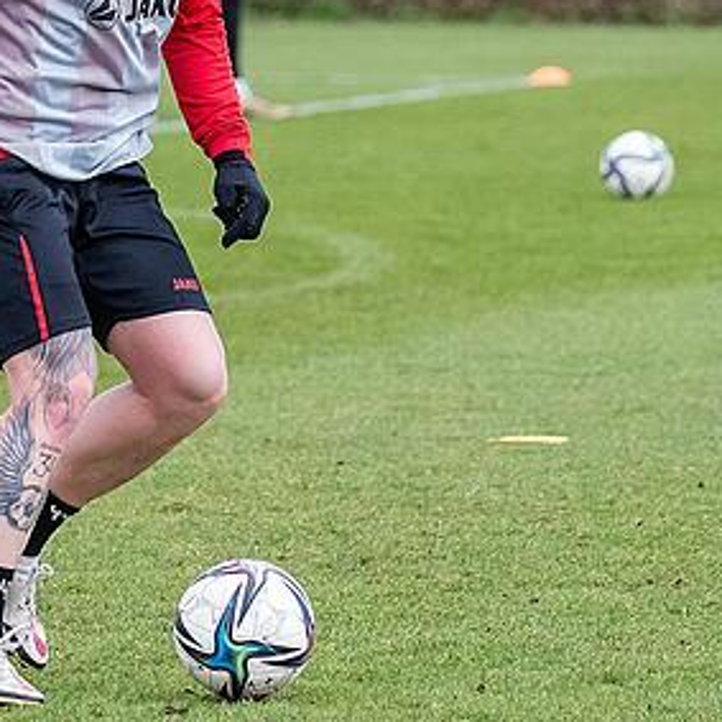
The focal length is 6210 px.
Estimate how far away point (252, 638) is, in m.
11.297
